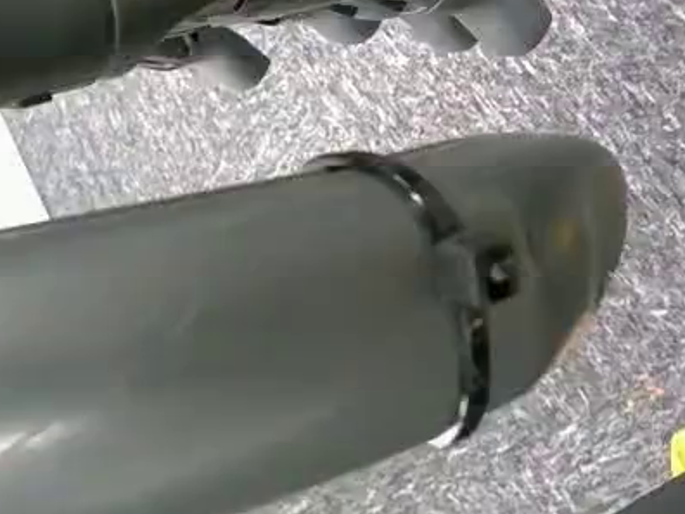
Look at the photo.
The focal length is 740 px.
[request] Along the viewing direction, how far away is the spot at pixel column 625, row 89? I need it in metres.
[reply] 0.549 m
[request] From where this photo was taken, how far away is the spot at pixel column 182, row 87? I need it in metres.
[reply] 0.878 m
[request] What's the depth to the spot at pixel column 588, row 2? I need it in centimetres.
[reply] 55.5 cm
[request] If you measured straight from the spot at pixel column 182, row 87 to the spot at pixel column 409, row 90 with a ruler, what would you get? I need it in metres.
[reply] 0.326 m
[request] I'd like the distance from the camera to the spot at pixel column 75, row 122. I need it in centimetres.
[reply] 105.4 cm
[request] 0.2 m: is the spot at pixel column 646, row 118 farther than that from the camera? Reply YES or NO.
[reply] YES
